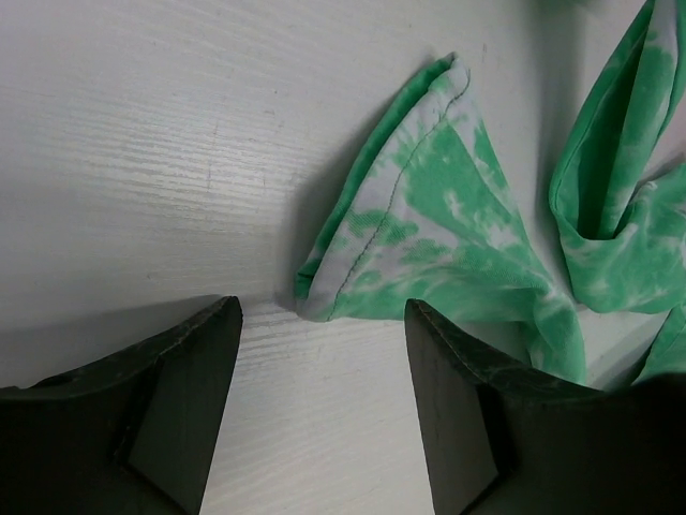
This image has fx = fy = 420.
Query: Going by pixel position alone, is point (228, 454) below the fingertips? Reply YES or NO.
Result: YES.
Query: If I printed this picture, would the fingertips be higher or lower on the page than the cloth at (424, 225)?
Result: Lower.
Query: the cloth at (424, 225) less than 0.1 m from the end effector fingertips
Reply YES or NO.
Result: YES.
